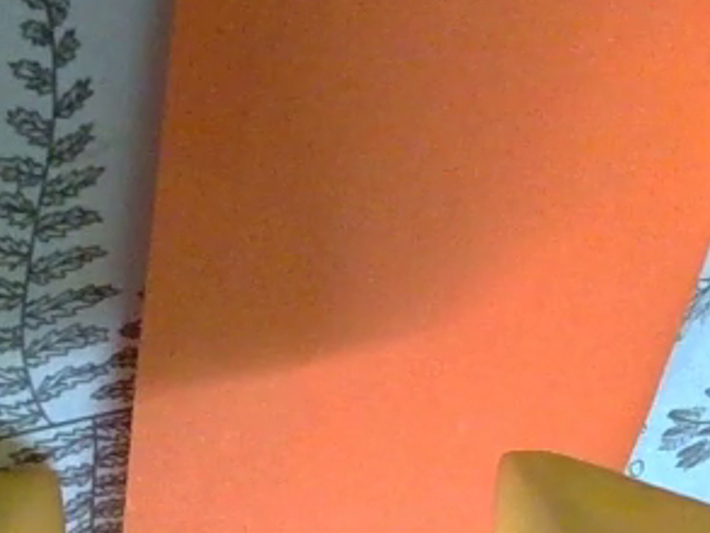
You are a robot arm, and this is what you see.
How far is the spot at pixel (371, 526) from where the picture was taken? 5.2 inches
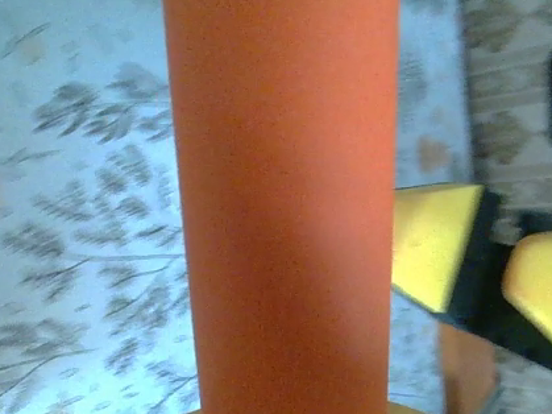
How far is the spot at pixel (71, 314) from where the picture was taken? 8.5 inches
